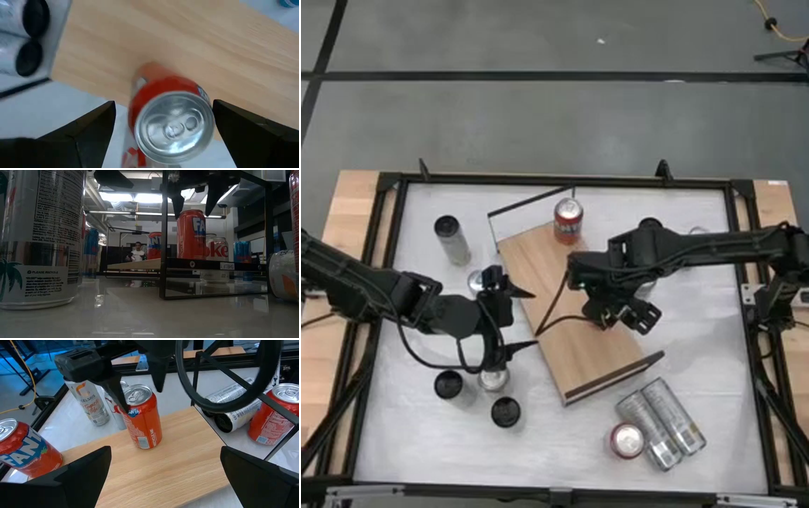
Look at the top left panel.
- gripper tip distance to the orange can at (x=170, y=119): 9 millimetres
